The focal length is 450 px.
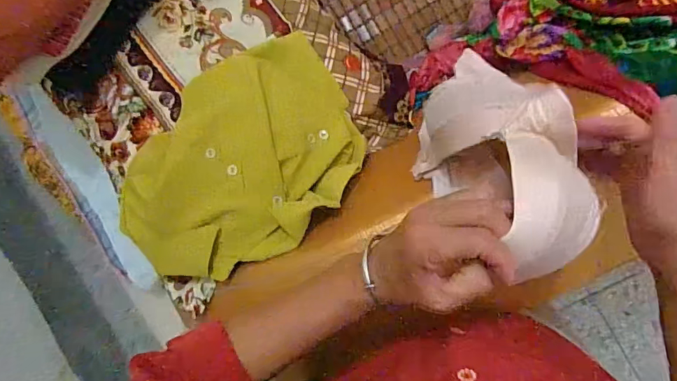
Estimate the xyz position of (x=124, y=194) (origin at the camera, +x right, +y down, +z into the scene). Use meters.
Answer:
(-0.266, 0.005, 0.554)

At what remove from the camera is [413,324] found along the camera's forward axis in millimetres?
331

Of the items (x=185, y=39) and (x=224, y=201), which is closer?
(x=224, y=201)

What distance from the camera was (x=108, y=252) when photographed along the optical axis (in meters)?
0.71

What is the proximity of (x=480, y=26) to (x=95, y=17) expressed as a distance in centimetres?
54.4

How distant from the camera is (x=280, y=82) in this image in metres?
0.56

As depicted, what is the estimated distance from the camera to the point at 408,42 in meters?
0.73

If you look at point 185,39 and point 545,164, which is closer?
point 545,164

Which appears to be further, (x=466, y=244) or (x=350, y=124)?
(x=350, y=124)

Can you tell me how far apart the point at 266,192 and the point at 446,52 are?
35.5 centimetres

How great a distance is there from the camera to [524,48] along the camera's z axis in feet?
1.91

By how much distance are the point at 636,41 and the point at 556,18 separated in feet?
0.32

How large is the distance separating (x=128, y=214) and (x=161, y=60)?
0.21 m

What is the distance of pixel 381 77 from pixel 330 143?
15.5cm

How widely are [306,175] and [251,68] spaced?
14.7 centimetres

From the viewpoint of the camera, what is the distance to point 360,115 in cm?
63.6

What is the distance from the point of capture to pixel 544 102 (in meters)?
0.37

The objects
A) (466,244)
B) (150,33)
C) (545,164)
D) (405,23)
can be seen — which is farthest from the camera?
(405,23)

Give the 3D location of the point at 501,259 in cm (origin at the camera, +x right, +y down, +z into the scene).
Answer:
(10.5, 4.4, 29.3)

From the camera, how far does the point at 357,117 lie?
0.63m

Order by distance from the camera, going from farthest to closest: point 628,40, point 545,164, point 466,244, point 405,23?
point 405,23 → point 628,40 → point 545,164 → point 466,244

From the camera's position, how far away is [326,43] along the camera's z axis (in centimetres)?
64.1

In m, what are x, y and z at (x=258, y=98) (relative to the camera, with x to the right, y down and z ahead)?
(-0.096, -0.110, 0.533)
